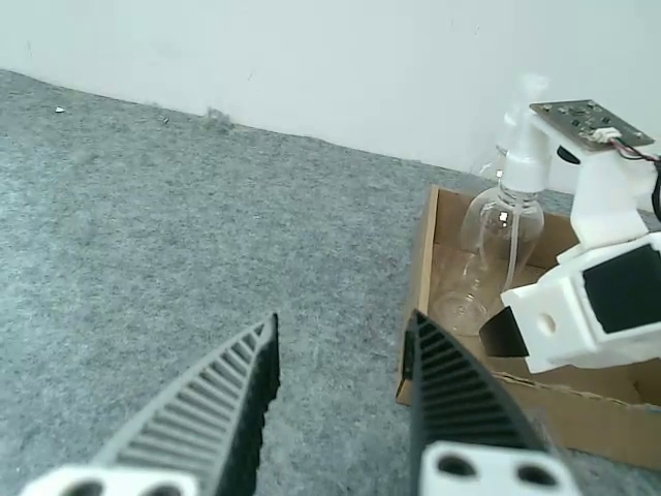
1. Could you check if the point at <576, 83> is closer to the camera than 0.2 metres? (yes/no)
No.
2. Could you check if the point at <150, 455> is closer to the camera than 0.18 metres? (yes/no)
Yes.
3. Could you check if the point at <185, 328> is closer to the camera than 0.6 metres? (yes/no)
Yes.
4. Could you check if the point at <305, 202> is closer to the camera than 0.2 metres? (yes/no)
No.
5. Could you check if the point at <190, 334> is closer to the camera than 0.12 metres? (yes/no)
No.
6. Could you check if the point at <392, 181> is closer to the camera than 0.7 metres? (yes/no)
Yes.
